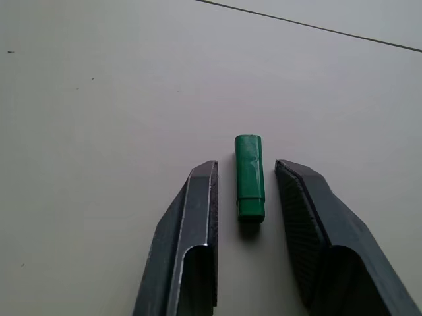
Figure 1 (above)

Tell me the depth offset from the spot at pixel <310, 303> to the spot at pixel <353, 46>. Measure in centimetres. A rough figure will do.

7

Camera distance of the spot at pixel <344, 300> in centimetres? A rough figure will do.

6

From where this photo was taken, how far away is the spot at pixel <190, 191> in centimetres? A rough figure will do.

7

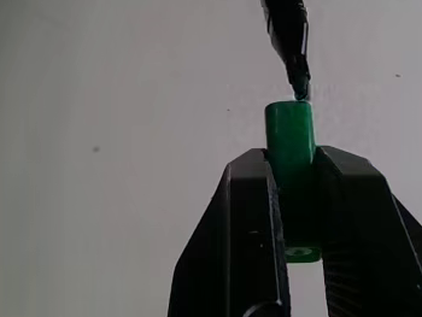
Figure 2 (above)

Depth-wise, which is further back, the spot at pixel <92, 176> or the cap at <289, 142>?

spot at pixel <92, 176>

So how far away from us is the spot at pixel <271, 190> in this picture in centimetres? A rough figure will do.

8

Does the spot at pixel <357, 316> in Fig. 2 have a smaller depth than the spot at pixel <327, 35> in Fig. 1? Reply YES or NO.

YES

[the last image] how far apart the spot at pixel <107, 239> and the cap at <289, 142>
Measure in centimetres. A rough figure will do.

10

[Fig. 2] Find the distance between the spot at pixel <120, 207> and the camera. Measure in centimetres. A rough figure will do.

18

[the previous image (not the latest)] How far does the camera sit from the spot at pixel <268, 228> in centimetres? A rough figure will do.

9

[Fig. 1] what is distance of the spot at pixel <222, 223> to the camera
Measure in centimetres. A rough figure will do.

9

